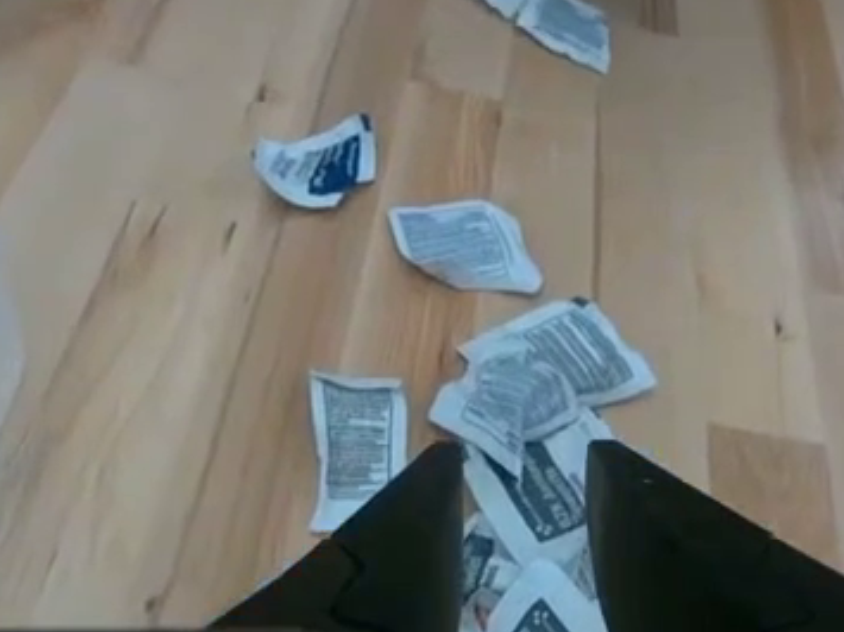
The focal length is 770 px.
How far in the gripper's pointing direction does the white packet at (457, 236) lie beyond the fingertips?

Approximately 191 mm

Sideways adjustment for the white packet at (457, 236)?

Left by 11 mm

